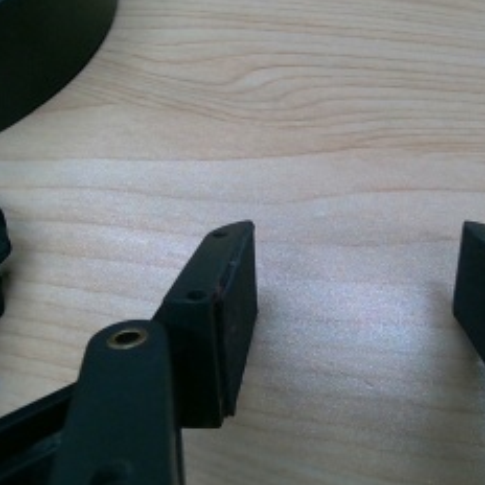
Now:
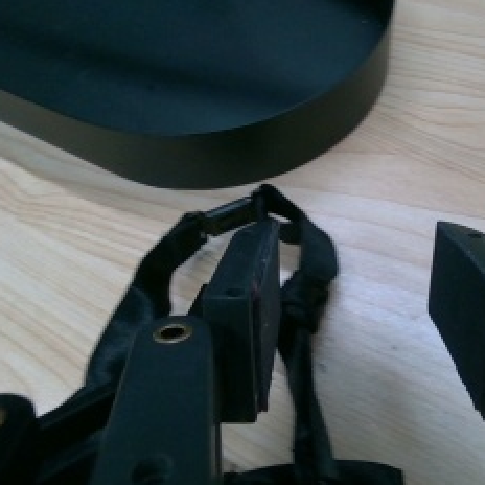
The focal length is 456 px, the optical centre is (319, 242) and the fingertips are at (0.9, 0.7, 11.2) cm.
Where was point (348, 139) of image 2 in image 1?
[60, 94]
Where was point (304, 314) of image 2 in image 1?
out of view
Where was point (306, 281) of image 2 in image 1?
out of view
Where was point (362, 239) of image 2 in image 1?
[65, 209]
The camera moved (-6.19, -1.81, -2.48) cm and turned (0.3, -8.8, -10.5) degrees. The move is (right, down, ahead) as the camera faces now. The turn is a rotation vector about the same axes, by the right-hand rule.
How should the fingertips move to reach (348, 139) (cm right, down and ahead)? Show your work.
Same point in image 1: (60, 94)
Lens distortion: small
With the camera's turn undone = (60, 94) rotated by (-0.3, 8.8, 10.5) degrees = (174, 71)
Parallax in x = 174 - 348 = -174 px
Pixels from centre = 174 - 319 = -145 px
Depth = (focal length * move right - pixels from centre * move ahead) / parallax = (456 * (-6.19) - (-145) * (-2.48)) / (-174) = (-2822.64 - 359.6) / (-174) = -3182.24 / (-174) = 18.3 cm
Right of the camera = (x - centre x) * depth / focal length = (348 - 319) * 18.3 / 456 = 1.2 cm
Down from the camera = (y - centre y) * depth / focal length = (139 - 242) * 18.3 / 456 = -4.1 cm
From the fingertips = (right, down, depth) - fingertips = (1.2, -4.1, 18.3) - (0.9, 0.7, 11.2) = (0.3, -4.8, 7.1) cm
Between the fingers? no
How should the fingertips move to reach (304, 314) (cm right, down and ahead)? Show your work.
Same point in image 1: out of view, so can't triangulate
Depth ~ 12.6 cm
Right of the camera = (x - centre x) * depth / focal length = (304 - 319) * 12.6 / 456 = -0.4 cm
Down from the camera = (y - centre y) * depth / focal length = (314 - 242) * 12.6 / 456 = 2.0 cm
From the fingertips = (right, down, depth) - fingertips = (-0.4, 2.0, 12.6) - (0.9, 0.7, 11.2) = (-1.3, 1.3, 1.4) cm
Between the fingers? maybe
